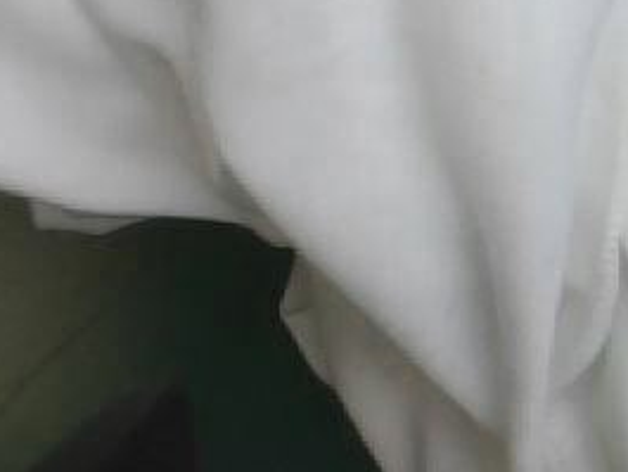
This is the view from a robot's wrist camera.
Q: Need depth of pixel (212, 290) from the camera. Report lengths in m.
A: 0.261 metres
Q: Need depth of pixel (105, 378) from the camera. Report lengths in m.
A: 0.266 metres
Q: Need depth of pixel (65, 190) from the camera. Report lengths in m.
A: 0.178 metres
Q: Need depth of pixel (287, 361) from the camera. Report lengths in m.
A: 0.260 metres
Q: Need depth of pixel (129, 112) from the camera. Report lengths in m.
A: 0.176 metres
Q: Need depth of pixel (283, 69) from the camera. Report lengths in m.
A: 0.151 metres
